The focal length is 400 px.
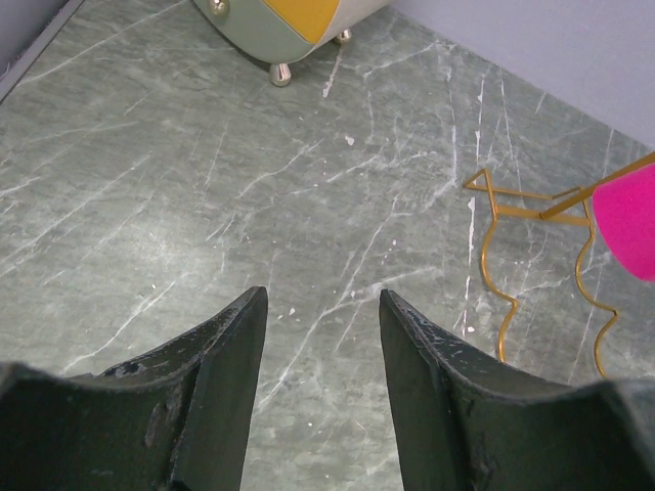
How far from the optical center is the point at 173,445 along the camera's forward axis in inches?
2.81

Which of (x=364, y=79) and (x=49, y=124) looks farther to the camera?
(x=364, y=79)

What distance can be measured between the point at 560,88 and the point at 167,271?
2.197 ft

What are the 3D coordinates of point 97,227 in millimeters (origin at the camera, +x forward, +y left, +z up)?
(347, 200, 18)

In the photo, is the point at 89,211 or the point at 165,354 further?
the point at 89,211

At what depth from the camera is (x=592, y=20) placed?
1.809 ft

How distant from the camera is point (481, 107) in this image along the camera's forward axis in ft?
1.925

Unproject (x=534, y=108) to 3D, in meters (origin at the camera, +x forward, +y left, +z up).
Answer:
(0.632, -0.332, 0.222)

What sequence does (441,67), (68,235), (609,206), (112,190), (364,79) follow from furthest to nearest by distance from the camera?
(441,67) → (364,79) → (112,190) → (68,235) → (609,206)

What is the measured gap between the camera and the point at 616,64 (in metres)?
0.598

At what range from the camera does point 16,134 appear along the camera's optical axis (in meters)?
0.351

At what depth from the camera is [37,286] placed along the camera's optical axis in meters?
0.316

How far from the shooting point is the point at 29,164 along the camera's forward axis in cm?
34.6

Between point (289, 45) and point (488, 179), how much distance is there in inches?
12.20

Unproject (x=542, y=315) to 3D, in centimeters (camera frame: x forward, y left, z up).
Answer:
(48.6, -26.5, -8.2)

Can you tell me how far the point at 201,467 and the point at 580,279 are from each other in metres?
0.577

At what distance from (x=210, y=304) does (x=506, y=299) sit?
339 mm

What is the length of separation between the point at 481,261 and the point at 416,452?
419 millimetres

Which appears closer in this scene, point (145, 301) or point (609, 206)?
point (609, 206)

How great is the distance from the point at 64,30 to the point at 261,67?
20.1 centimetres

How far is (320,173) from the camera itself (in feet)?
1.469

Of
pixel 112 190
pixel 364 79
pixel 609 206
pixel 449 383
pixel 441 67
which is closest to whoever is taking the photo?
pixel 449 383

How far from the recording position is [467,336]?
0.438 metres
